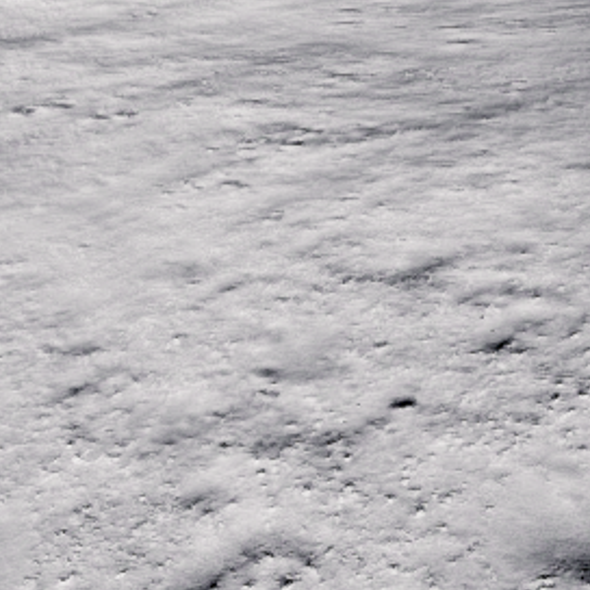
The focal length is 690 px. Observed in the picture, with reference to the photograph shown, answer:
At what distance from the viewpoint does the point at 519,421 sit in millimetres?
7186

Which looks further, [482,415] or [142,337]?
[142,337]

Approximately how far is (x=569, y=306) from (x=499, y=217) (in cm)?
268

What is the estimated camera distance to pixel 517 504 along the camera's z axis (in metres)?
6.40

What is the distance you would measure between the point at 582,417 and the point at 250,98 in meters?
14.9

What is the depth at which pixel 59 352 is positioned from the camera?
11.0 meters

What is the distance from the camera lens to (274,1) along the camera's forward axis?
3447cm

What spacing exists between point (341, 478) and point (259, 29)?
25.7 meters

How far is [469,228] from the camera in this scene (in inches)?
424

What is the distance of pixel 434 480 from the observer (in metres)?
6.95

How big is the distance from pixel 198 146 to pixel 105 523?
36.4 feet

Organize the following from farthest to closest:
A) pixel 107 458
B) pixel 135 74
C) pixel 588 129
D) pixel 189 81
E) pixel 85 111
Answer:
pixel 135 74 → pixel 189 81 → pixel 85 111 → pixel 588 129 → pixel 107 458

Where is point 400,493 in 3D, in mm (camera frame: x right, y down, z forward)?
(1048, 1882, 6962)

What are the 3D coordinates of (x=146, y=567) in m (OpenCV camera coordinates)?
(-1.41, 2.60, 7.31)

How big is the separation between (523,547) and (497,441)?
1.24 meters

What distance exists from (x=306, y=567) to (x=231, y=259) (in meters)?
6.28

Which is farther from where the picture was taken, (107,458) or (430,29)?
(430,29)

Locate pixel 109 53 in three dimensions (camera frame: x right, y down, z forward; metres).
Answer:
(-7.41, -9.84, 27.67)

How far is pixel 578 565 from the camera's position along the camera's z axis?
226 inches

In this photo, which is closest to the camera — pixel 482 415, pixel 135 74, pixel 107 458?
pixel 482 415

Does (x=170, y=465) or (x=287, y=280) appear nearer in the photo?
(x=170, y=465)

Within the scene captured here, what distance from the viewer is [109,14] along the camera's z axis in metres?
35.4

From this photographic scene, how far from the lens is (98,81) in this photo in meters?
23.7
